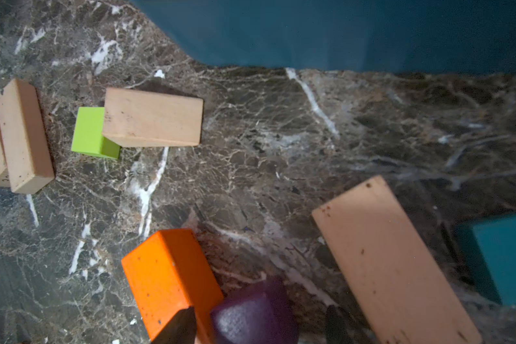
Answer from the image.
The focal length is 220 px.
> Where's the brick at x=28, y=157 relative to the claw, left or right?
left
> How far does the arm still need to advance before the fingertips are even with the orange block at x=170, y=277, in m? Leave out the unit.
0.015
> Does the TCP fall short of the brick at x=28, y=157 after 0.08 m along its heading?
Yes.
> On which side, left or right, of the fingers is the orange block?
left
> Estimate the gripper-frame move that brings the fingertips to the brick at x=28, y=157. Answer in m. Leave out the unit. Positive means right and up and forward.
-0.179, 0.038, 0.100
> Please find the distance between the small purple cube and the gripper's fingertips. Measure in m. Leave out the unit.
0.005
